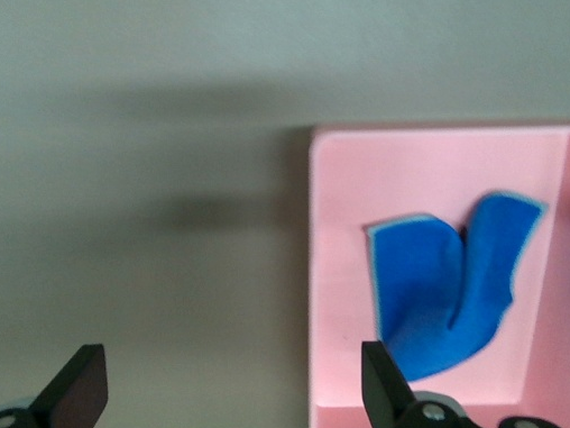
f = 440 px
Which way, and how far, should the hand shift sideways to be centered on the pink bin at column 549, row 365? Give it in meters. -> right 0.287 m
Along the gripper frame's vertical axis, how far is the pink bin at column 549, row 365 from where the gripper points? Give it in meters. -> down 0.137 m
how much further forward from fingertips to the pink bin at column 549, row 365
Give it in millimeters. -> 233 mm
